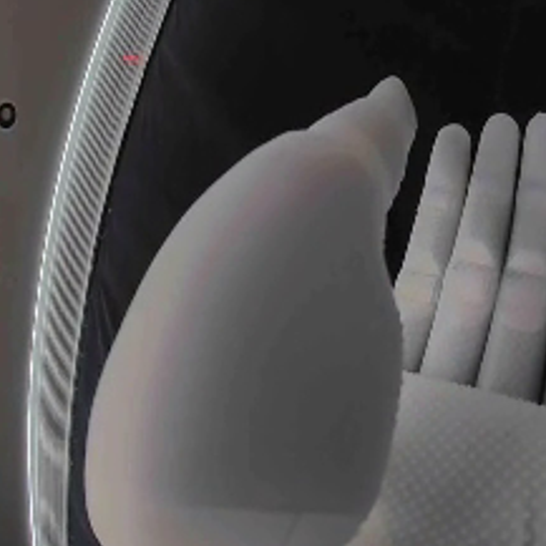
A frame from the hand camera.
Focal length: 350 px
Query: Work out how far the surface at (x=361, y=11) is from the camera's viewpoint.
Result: approximately 63.6 cm
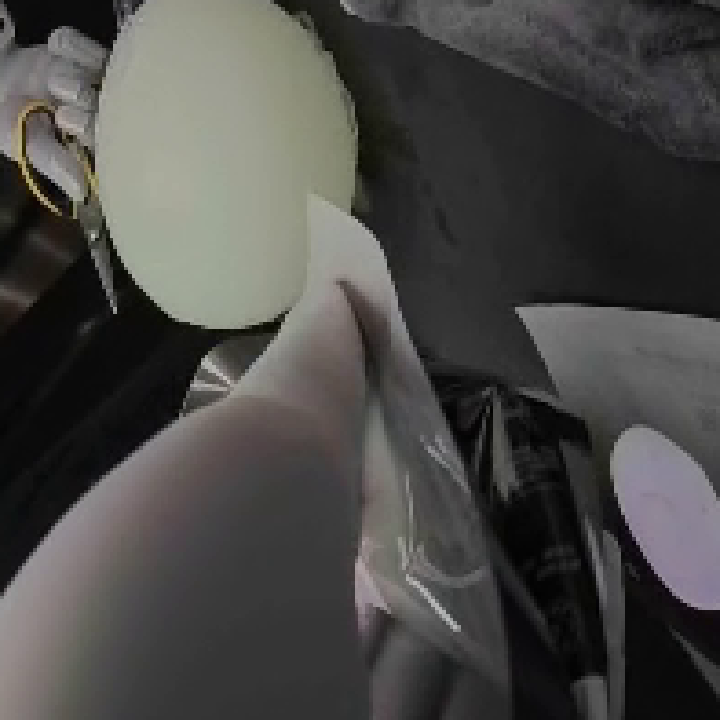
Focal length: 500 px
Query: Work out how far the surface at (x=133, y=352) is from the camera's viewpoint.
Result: approximately 120.7 cm
